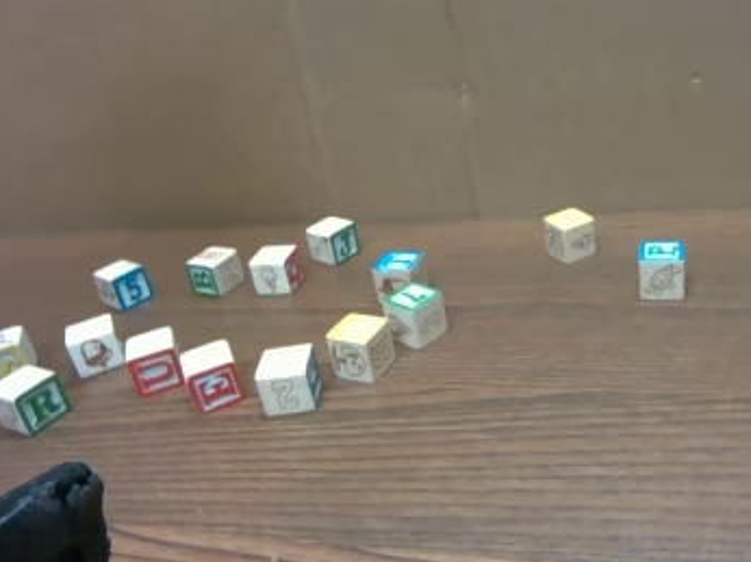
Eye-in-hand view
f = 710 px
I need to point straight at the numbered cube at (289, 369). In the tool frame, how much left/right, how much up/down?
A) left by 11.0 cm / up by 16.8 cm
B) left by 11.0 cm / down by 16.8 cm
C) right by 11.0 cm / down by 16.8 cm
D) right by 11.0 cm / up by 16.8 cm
B
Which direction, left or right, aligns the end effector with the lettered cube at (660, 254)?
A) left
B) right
B
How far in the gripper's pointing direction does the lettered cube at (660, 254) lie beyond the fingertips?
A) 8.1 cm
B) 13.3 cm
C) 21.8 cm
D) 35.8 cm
D
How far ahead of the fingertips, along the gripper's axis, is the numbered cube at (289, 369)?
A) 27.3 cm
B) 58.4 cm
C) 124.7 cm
A
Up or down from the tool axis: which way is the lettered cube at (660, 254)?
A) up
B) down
B
